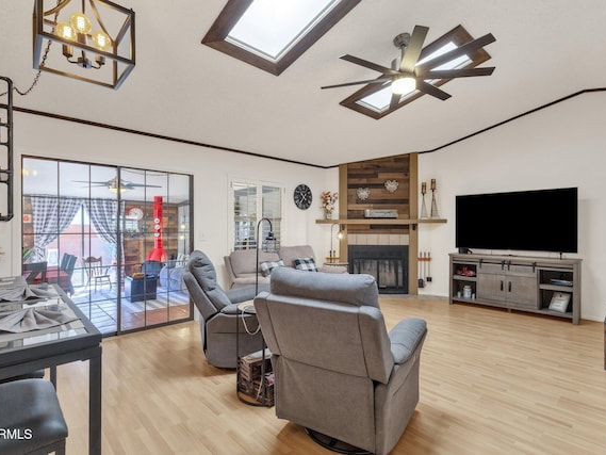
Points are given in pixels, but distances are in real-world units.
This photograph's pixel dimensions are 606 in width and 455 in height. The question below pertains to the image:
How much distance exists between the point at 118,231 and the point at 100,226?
0.21 m

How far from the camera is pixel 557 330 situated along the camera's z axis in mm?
4253

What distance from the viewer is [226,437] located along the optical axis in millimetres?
2077

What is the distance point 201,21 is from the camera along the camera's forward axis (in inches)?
95.5

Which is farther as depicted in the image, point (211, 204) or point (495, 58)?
point (211, 204)

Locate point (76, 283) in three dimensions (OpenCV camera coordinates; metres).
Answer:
(-2.69, 0.67, 3.78)

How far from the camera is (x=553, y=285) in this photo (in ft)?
15.5

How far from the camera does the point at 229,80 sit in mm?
3242

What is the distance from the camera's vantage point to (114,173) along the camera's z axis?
4031mm

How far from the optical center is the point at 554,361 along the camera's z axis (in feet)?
10.8

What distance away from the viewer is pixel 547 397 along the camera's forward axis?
2.60 m

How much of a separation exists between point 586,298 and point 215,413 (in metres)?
5.21

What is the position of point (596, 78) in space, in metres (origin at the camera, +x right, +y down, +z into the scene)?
(3.72, -1.89, 4.19)

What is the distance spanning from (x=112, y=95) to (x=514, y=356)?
16.3 feet

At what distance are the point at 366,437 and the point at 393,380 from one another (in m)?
0.35

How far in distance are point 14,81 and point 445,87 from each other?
448 centimetres

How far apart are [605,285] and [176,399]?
554 cm

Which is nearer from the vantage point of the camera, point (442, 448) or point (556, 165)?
point (442, 448)

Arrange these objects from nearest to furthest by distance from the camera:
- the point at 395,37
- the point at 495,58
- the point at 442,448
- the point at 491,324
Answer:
the point at 442,448 < the point at 395,37 < the point at 495,58 < the point at 491,324

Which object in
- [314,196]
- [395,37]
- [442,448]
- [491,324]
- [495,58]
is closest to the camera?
[442,448]

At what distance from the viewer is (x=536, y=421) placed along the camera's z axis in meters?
2.29

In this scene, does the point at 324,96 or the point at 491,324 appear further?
the point at 491,324

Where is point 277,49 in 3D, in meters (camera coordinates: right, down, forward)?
(-0.24, -1.64, 2.98)
